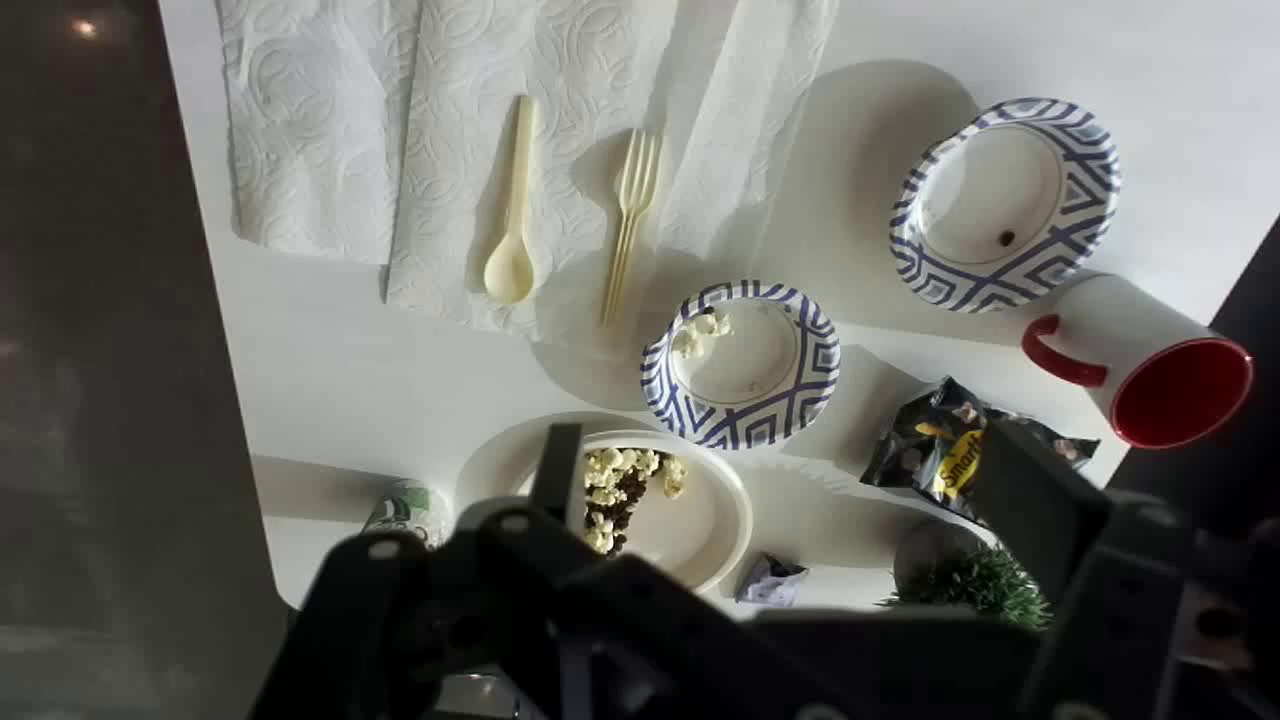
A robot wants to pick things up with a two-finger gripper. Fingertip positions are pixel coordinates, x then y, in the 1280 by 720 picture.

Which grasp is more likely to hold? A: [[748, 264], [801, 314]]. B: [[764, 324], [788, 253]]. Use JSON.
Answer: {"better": "B", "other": "too_narrow"}

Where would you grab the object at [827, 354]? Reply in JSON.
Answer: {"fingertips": [[648, 308], [730, 347]]}

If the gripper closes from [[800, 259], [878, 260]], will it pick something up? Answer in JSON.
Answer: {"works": false, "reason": "finger_hits_object"}

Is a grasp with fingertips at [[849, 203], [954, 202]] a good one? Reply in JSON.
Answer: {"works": true}

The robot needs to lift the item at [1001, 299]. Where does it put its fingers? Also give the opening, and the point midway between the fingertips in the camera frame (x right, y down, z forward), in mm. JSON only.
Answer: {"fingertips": [[862, 212], [942, 215]], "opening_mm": 57, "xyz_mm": [180, -105, 512]}

